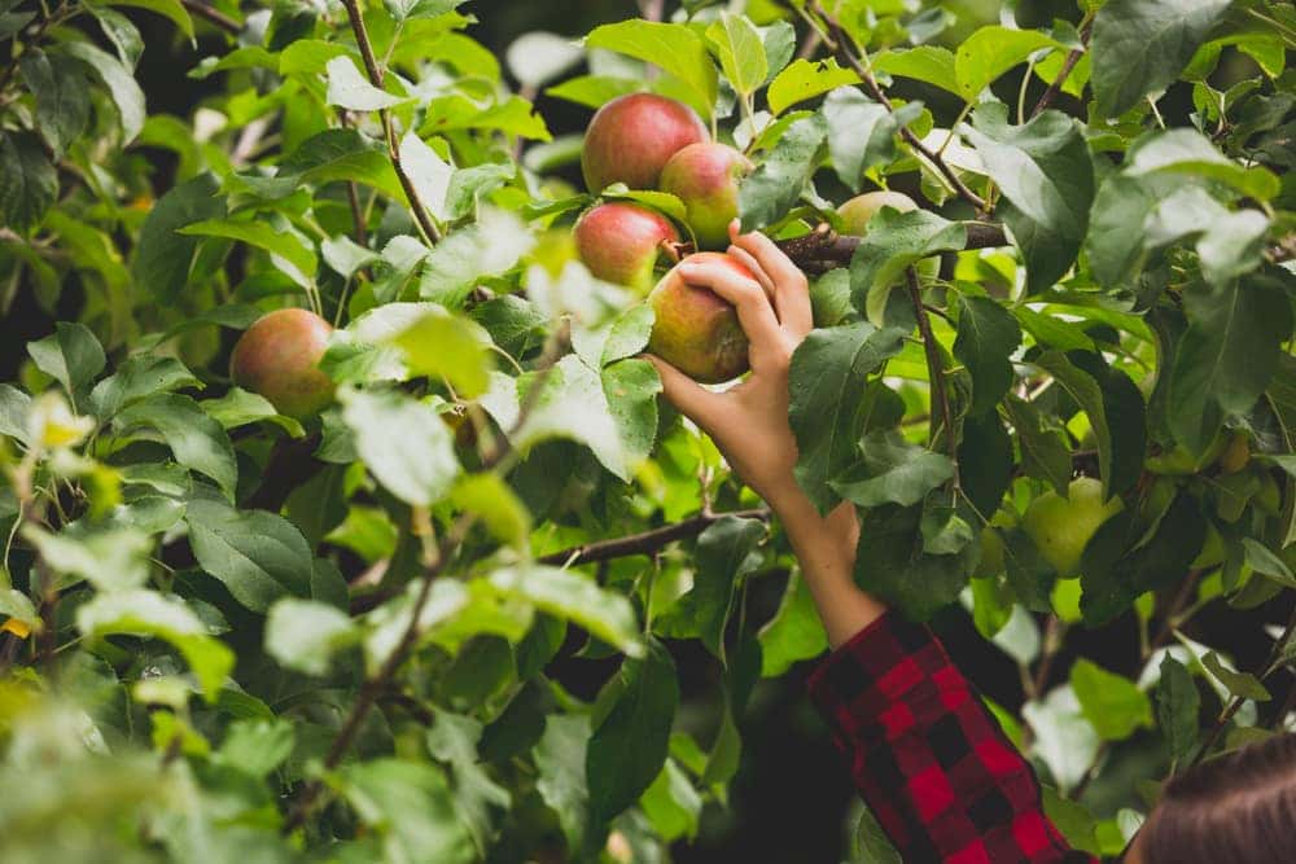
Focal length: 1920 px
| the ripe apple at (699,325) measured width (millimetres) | 65 |
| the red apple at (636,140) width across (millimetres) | 70 |
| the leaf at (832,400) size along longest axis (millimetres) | 89 |
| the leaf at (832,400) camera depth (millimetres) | 954 |
